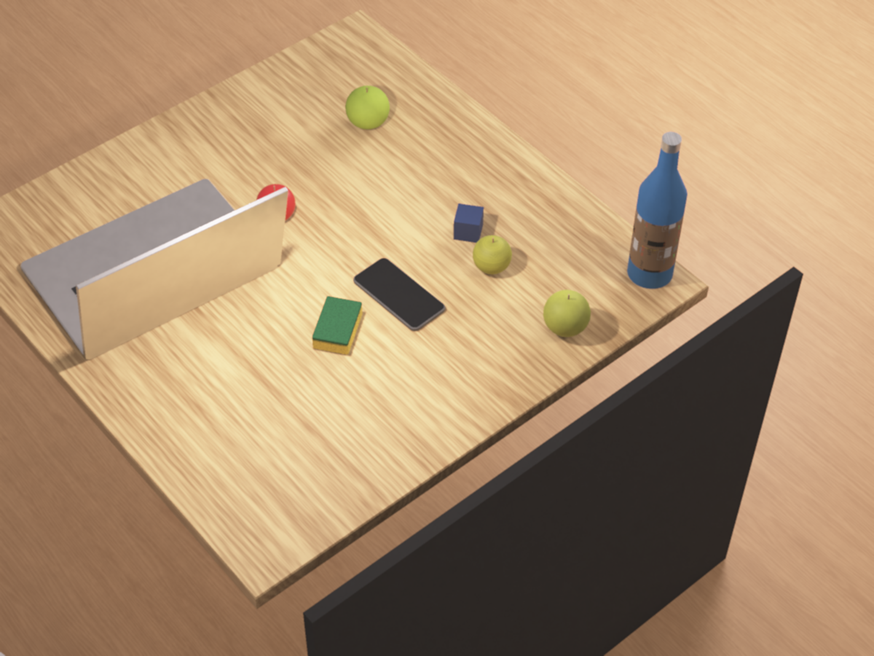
Judge whether pixel [206, 260] lies more than 300 cm away from the camera.
no

By what amount is the block located at [468, 223] deeper than pixel [218, 554]? In cm, please.
36

How far does the camera sit from the laptop located at [159, 270]? In cm, please.
244

Give me the depth of the phone located at [399, 294]. In cm, please.
262

Depth estimate for the bottle located at [658, 219], please. In cm, please.
252

